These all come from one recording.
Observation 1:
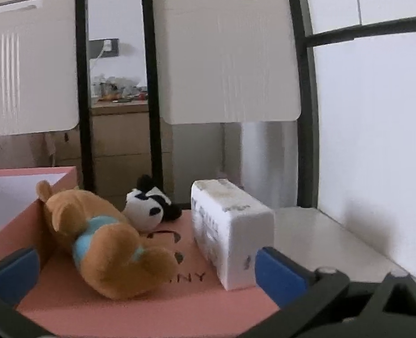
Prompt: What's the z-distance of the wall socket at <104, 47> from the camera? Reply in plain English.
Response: From where the picture was taken, the wall socket at <104, 47> is about 139.3 centimeters away.

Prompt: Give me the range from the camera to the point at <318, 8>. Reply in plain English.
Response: Along the camera's viewing axis, the point at <318, 8> is 62.2 centimeters out.

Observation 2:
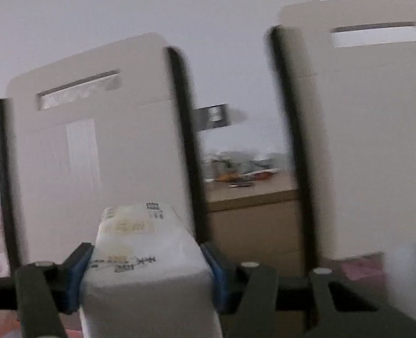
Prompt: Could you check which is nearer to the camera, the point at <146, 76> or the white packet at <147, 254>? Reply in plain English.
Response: Looking at the point at <146, 76> and the white packet at <147, 254>, the camera sits closer to the white packet at <147, 254>.

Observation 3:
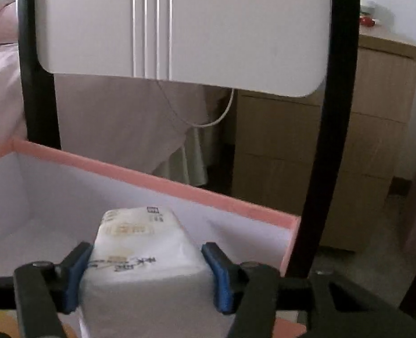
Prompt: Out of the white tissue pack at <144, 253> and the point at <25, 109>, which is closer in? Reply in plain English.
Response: Of the white tissue pack at <144, 253> and the point at <25, 109>, nearest the camera position is the white tissue pack at <144, 253>.

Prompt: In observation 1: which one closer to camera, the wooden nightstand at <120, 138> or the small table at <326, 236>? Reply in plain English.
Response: In the comparison between the wooden nightstand at <120, 138> and the small table at <326, 236>, the closer to the camera is the small table.

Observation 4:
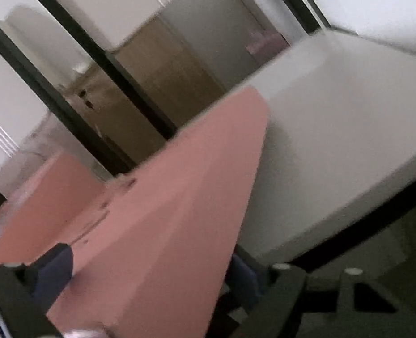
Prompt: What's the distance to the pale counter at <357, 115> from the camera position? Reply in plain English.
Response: As far as I can tell, the pale counter at <357, 115> is 28.2 centimeters from the camera.

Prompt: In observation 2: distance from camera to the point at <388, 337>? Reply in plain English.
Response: The range from the camera to the point at <388, 337> is 5.9 centimeters.

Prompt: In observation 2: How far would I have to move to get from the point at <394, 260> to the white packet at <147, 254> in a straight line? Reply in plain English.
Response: The segment joining the point at <394, 260> and the white packet at <147, 254> has a length of 100.8 centimeters.

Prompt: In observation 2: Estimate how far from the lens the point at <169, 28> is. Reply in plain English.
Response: The point at <169, 28> appears at a camera distance of 128.1 centimeters.

